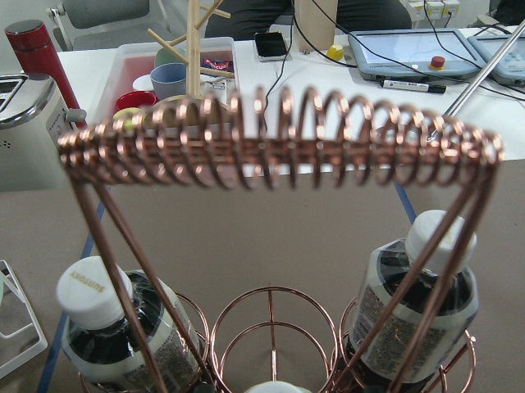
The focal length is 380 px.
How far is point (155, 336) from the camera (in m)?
0.20
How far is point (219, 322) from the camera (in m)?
0.27
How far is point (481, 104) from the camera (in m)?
0.83
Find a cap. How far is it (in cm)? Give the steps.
Pixel: (86, 296)
Endpoints: (72, 265), (100, 328)
Apparent size = √((100 - 72)² + (328 - 265)²) = 69 px
Physical size ≈ 3.2 cm
Distance = focal length · physical size / apparent size = 380 · 3.2 / 69 = 17.6 cm
